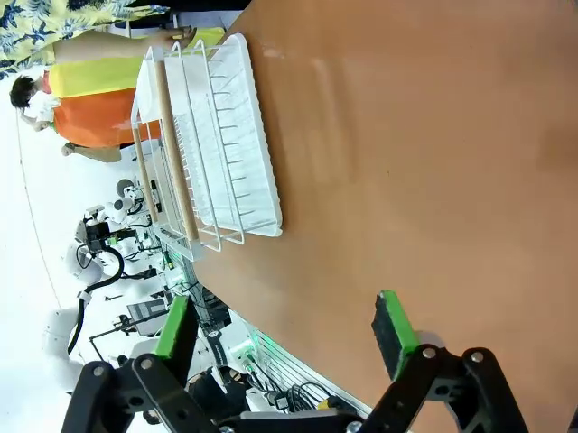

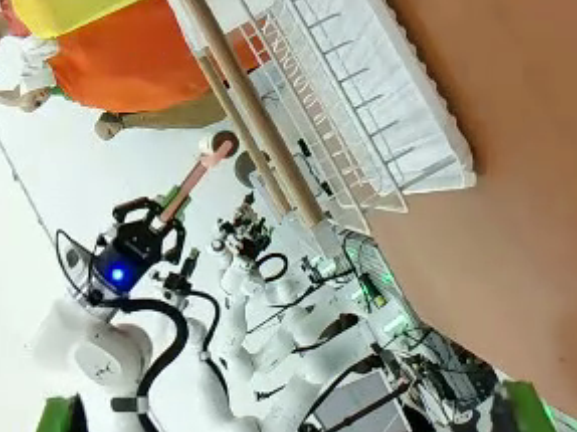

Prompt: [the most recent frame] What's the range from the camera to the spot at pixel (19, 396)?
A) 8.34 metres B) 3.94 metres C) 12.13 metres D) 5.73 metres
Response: B

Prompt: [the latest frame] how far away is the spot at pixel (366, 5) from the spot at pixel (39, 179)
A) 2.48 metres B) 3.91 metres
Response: B

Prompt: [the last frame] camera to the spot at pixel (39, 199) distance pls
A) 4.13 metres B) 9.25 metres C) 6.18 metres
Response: A

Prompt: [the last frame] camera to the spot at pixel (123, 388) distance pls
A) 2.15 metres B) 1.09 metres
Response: B

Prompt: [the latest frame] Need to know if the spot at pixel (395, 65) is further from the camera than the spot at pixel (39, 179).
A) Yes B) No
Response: B

